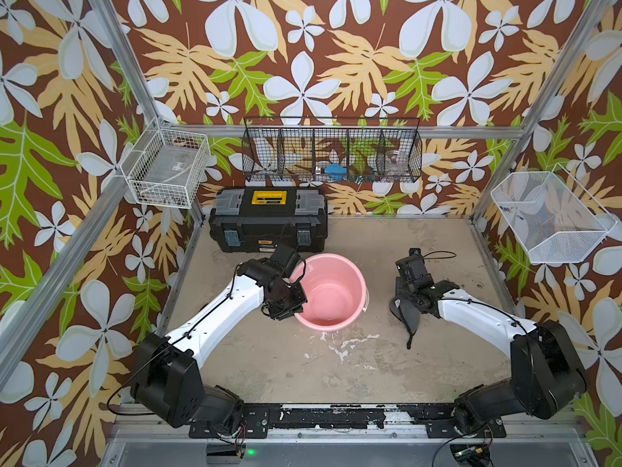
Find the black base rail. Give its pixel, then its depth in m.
(254, 421), 0.754 m
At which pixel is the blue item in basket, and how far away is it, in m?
(336, 172), 0.962 m
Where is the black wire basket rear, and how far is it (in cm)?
(314, 147), 98.8 cm
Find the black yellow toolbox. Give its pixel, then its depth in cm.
(245, 219), 98.3 cm
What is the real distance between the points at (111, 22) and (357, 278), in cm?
89.7
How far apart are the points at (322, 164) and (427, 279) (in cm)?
54.9
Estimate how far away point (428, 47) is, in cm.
77.3
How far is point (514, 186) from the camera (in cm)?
103.6
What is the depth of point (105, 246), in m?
0.729
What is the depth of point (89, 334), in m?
0.671
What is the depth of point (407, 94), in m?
0.875
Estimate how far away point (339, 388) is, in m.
0.816
